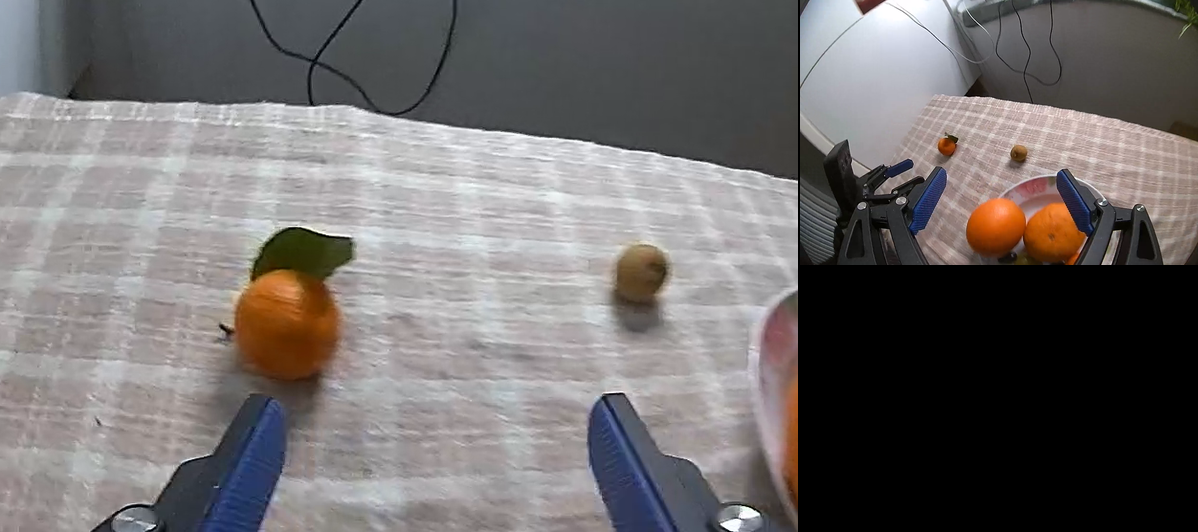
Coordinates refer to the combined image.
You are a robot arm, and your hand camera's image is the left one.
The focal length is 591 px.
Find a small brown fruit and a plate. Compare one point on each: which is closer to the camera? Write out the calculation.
Small brown fruit: at (643, 272), depth ≈ 25.2 cm
Plate: at (775, 343), depth ≈ 22.8 cm
Compare the depths: 22.8 < 25.2
Answer: plate
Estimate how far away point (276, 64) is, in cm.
55.0
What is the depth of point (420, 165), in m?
0.300
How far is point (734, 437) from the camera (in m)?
0.220
